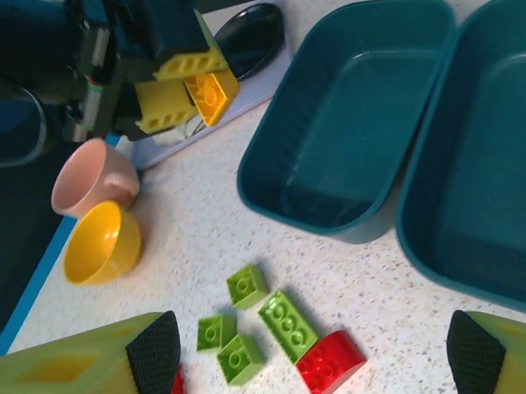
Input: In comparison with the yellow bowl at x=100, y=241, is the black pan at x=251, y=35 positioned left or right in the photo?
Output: Right.
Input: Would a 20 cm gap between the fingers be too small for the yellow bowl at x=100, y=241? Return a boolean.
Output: False
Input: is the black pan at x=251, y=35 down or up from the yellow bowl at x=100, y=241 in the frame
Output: Up.
